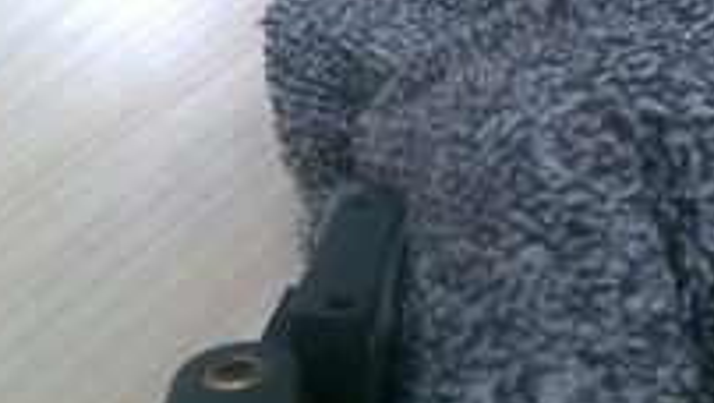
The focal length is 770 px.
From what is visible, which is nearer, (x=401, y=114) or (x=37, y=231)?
(x=401, y=114)

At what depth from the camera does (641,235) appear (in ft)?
0.25

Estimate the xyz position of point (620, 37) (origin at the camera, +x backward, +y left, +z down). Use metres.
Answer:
(-0.087, -0.031, -0.020)

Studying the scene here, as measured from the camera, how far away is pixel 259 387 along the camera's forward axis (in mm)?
68

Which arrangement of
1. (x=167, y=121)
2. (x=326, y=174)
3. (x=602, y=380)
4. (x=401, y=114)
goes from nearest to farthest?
(x=602, y=380), (x=401, y=114), (x=326, y=174), (x=167, y=121)

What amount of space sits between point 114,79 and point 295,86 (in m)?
0.07

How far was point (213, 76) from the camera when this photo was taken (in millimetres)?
181

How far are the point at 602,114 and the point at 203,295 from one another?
0.09m

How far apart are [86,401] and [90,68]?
0.08 meters

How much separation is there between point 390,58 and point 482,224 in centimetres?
4.0

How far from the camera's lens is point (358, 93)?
116 mm

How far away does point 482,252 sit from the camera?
7.9cm

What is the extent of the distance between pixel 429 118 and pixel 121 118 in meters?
0.10

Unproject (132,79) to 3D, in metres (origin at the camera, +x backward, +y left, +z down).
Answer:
(-0.183, 0.050, -0.028)

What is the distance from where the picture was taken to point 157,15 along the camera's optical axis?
0.19 meters

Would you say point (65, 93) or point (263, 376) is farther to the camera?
point (65, 93)

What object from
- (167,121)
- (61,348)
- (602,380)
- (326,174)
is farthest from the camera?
(167,121)

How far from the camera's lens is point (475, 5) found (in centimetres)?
10.8

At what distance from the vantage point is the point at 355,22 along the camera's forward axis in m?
0.12

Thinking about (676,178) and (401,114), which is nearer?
(676,178)

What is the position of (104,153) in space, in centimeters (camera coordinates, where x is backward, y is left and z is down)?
(-17.2, 5.2, -1.0)

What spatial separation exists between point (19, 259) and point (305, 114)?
7.1cm

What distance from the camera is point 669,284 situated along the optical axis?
0.244 ft
